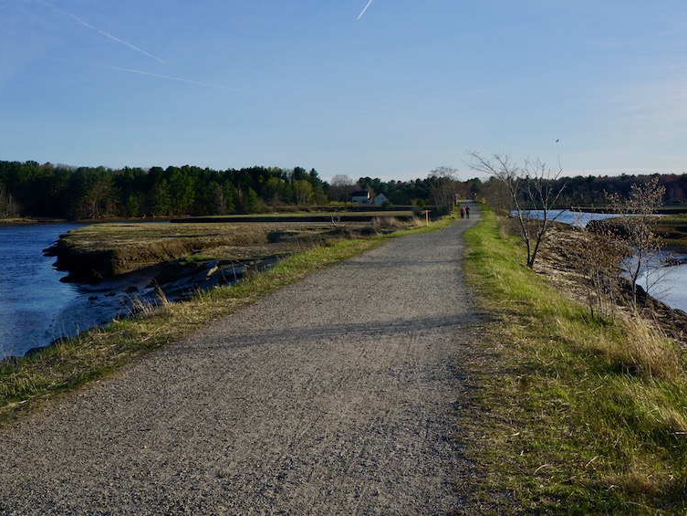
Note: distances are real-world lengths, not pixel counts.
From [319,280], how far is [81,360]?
7779mm

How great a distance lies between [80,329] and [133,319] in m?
6.10

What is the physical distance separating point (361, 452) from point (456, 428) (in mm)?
942

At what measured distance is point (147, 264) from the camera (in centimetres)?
3284

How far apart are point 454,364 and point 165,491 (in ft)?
13.1

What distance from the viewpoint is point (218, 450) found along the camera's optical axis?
478cm

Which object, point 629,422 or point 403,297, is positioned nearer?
point 629,422

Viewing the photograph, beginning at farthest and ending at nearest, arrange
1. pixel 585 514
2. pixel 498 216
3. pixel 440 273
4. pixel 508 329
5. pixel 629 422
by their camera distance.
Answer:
pixel 498 216 > pixel 440 273 > pixel 508 329 > pixel 629 422 > pixel 585 514

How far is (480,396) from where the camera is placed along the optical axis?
602 centimetres

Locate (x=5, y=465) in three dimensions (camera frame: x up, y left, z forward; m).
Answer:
(-1.53, 2.50, 4.57)

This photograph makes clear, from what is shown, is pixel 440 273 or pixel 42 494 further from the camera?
pixel 440 273

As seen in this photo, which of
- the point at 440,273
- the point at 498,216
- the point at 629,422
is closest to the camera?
the point at 629,422

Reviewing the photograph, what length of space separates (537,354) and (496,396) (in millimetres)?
1864

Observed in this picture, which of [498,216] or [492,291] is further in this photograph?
[498,216]

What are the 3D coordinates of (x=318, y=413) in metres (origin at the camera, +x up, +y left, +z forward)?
(-1.42, 0.23, 5.63)

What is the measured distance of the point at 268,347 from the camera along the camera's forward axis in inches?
324

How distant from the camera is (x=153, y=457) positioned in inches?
184

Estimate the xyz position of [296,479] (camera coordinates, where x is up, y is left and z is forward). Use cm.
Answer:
(-153, 32, 424)

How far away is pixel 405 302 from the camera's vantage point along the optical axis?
37.9 ft

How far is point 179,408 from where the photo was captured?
5820mm

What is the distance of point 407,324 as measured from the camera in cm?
963

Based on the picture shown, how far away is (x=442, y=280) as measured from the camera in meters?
14.5

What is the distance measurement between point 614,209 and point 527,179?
26.7 ft
